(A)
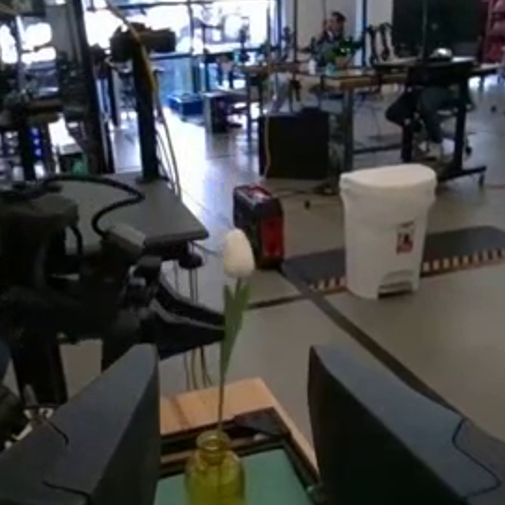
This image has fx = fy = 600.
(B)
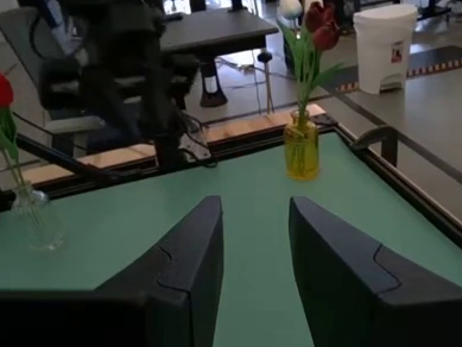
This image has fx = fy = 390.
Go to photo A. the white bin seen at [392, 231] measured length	0.65 metres
